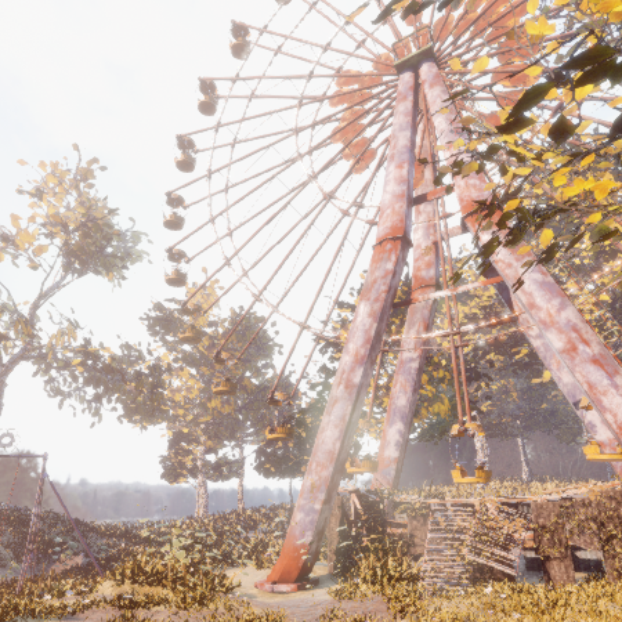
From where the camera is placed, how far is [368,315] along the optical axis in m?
20.7

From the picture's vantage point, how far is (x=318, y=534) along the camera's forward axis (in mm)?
17851

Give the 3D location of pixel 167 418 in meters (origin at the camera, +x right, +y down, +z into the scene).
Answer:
(-17.17, 13.16, 51.88)

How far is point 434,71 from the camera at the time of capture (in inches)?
1025

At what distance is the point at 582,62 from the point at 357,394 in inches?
598

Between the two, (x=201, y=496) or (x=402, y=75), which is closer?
(x=402, y=75)

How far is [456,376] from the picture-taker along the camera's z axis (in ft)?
67.0

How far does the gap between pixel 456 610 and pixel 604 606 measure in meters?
4.26

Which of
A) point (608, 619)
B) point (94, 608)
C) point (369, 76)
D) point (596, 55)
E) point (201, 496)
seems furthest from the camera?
point (201, 496)

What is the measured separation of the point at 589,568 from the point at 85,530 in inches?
1322

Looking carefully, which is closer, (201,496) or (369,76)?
(369,76)

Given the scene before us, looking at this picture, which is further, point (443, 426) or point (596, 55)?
point (443, 426)

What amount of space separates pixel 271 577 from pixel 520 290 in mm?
15571

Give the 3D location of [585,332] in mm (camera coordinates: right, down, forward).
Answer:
(9777, 875, 15768)

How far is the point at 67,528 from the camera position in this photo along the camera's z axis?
30.1 metres

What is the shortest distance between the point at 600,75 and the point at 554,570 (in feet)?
53.8

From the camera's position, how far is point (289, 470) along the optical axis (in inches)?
1651

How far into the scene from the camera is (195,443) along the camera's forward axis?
5670cm

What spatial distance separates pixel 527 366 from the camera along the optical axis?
49.9 meters

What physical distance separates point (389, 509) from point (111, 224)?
120 ft

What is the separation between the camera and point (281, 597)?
52.4 feet

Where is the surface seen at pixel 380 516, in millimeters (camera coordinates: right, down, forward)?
(3136, 9295, 18864)

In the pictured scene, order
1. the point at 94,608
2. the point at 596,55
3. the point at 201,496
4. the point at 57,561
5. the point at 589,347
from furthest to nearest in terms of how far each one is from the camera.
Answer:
the point at 201,496, the point at 57,561, the point at 589,347, the point at 94,608, the point at 596,55
